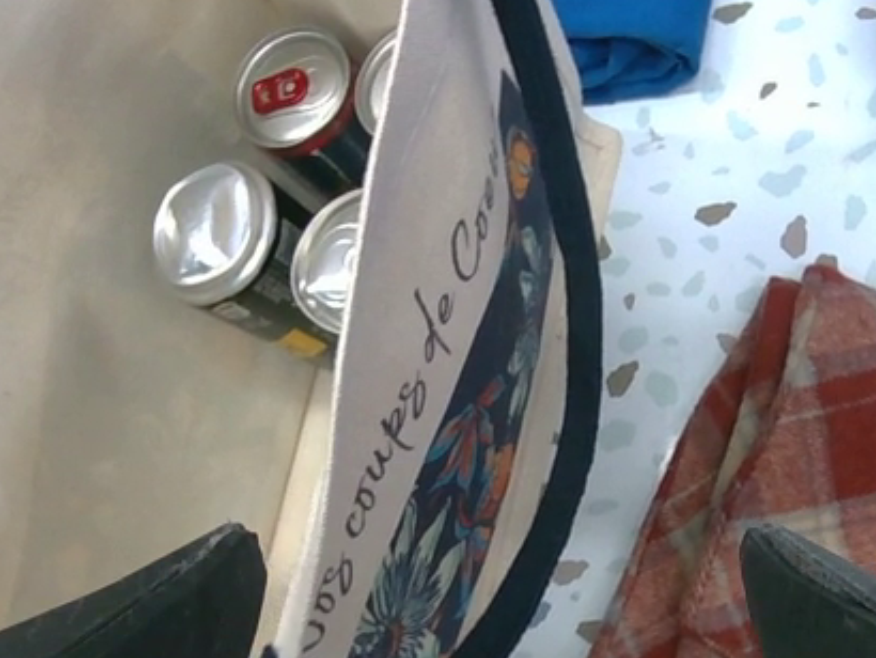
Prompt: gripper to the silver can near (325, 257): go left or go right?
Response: Left for the silver can near (325, 257).

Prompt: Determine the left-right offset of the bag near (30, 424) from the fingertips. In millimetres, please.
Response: 171 mm left.

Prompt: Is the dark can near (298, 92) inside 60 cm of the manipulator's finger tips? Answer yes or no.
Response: Yes

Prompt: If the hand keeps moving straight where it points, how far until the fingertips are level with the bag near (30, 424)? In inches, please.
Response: Approximately 4.6 in.

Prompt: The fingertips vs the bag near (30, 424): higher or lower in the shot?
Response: The fingertips are lower in the shot.

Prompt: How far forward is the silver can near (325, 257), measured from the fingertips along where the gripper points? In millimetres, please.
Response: About 156 mm along the axis.

